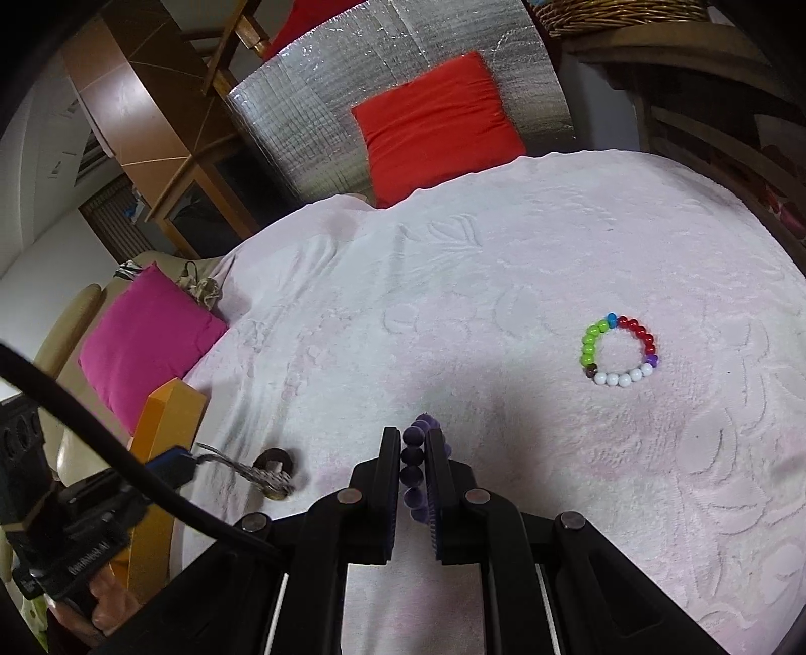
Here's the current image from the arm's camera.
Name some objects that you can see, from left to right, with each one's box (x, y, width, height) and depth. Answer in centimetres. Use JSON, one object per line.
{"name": "dark brown ring", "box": [252, 448, 42, 28], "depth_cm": 26.2}
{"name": "red pillow", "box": [352, 52, 173, 156], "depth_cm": 59.5}
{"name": "colorful bead bracelet", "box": [580, 313, 79, 74], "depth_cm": 16.5}

